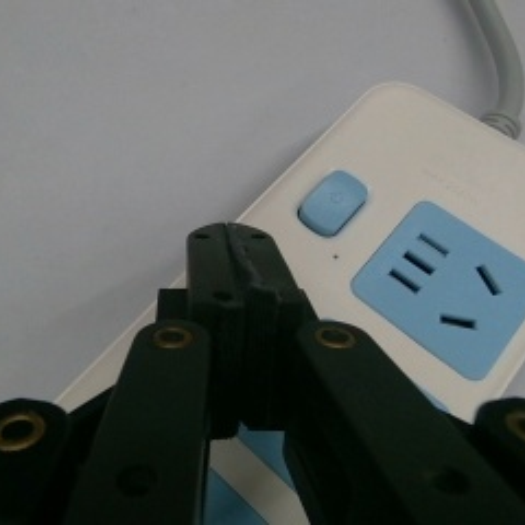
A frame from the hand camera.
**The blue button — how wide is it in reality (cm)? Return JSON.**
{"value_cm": 1.2}

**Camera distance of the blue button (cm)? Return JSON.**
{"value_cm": 11.9}

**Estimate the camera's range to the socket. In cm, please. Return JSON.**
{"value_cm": 11.0}

